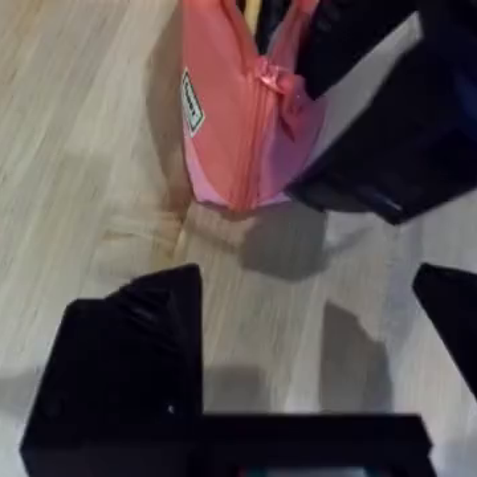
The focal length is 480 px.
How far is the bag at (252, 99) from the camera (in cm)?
26.2
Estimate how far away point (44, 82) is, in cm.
32.9
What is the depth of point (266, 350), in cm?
29.3
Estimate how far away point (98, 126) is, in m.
0.324
